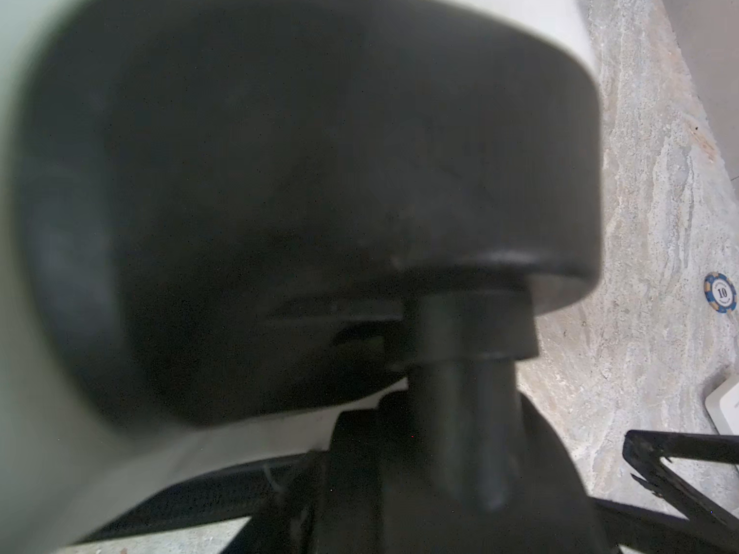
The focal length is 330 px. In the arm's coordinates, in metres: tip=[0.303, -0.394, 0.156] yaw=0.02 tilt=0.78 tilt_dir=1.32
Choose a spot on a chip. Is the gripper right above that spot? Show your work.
Chip: at (721, 293)
Going straight down, the gripper lands at: (359, 414)
Gap right in the picture: about 0.376 m
Gap up in the picture: about 0.102 m
Picture right, in the arm's axes = (cos(yaw), sin(yaw)) = (cos(0.02), sin(0.02)) = (1.000, 0.020)
Picture up, in the arm's axes = (-sin(yaw), cos(yaw)) = (-0.020, 1.000)
Move = gap right * picture right + gap up * picture up = 0.376 * (1.000, 0.020) + 0.102 * (-0.020, 1.000) = (0.374, 0.110) m
Goal = tip + move = (0.303, -0.394) + (0.374, 0.110) = (0.677, -0.284) m
Length of the move = sqrt(0.374^2 + 0.110^2) = 0.390 m
Lined up (within 0.02 m)? 0.390 >= 0.02, so no
